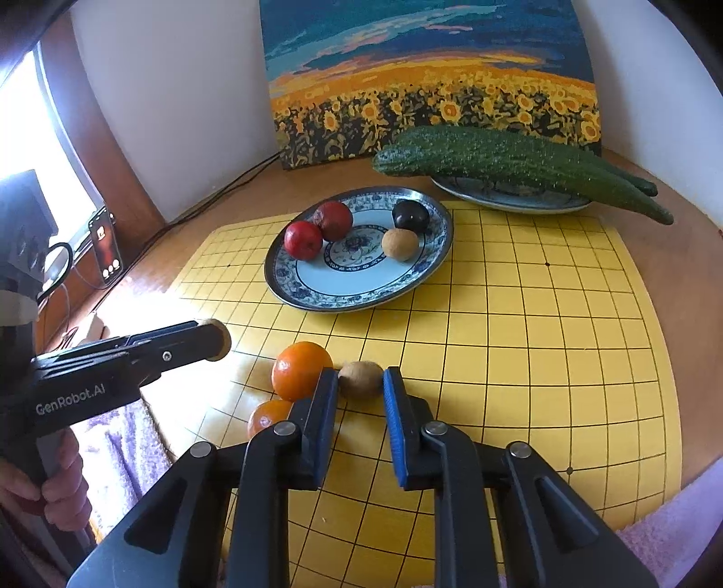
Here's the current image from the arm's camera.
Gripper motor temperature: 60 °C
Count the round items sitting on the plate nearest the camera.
There are four round items on that plate.
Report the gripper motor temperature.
The gripper motor temperature is 60 °C.
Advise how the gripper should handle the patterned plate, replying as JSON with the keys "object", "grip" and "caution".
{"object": "patterned plate", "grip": "hold it gently by the rim and keep it level", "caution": "it may be breakable, and the items on it could roll off if it tilts"}
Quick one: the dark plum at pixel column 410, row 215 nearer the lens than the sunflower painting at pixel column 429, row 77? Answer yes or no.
yes
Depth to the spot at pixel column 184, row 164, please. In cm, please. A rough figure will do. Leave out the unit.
41
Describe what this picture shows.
A gripper reaches over a yellow board with a grid of lines, where fruit-like items lie in front of a patterned plate, with large green vegetables and a painting of a sunflower field behind.
